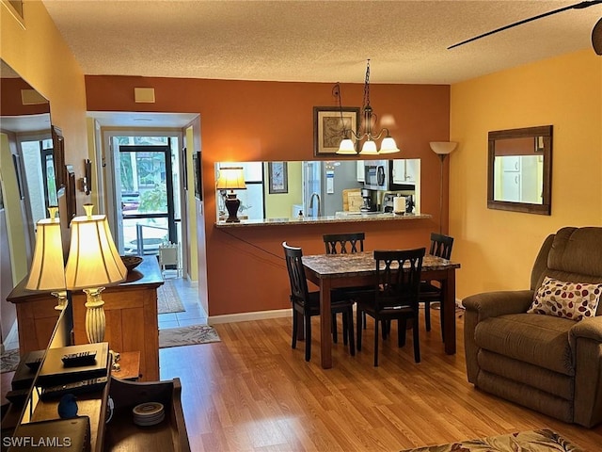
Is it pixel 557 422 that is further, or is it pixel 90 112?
pixel 90 112

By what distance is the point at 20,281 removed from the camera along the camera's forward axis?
1499 millimetres

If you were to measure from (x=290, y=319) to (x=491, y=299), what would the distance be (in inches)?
95.7

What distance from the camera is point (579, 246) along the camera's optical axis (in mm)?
3926

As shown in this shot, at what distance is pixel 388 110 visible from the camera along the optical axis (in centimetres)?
600

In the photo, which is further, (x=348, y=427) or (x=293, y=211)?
(x=293, y=211)

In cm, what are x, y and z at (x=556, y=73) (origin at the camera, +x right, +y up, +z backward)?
(214, 127, -469)

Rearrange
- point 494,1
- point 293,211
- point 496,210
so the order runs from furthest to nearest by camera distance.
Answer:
point 293,211 → point 496,210 → point 494,1

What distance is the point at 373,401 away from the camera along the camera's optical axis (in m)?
3.79

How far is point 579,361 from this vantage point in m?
3.27

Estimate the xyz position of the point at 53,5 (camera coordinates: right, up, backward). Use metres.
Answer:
(-1.28, 1.14, -2.88)

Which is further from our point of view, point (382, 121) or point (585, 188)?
point (382, 121)

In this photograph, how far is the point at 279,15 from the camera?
3178 millimetres

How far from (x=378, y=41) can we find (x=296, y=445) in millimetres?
2679

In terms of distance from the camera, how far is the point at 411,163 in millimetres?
6336

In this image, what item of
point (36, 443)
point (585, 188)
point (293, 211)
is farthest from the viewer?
point (293, 211)

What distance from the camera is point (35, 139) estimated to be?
178cm

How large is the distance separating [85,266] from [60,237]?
1.23 ft

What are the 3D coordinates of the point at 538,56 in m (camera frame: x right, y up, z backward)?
(1.98, 1.41, -4.68)

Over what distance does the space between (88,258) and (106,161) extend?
16.6ft

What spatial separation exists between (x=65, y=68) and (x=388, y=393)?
307 cm

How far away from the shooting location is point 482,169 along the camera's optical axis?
18.7 feet

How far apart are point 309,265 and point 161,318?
2165 millimetres
